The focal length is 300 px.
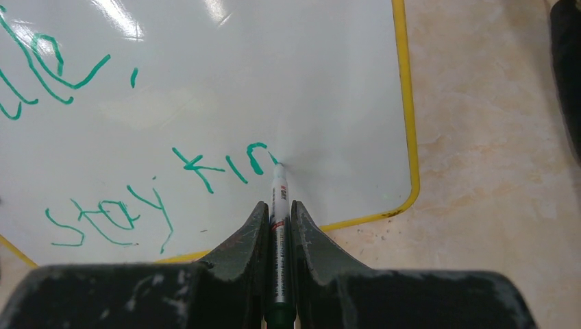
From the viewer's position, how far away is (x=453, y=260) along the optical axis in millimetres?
244

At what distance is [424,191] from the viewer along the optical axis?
0.862 feet

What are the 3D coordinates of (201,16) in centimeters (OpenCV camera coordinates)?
(-5.0, -8.3, 16.4)

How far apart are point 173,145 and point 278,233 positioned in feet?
0.41

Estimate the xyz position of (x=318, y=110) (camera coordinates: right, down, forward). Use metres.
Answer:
(0.018, -0.037, 0.196)

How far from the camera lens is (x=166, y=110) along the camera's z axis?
192mm

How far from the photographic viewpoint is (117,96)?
0.19 metres

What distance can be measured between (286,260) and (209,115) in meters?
0.12

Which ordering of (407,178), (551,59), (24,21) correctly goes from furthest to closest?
(551,59) → (407,178) → (24,21)

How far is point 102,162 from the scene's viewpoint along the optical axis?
212mm

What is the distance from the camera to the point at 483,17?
0.30m

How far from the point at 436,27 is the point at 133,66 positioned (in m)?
0.30

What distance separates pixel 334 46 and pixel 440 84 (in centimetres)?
16.9

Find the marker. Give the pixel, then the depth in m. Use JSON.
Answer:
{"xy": [279, 206], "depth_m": 0.139}

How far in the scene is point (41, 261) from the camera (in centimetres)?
27.0

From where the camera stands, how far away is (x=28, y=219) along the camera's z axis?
0.24 metres

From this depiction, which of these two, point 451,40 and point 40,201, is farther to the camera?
point 451,40

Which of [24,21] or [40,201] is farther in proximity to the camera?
[40,201]
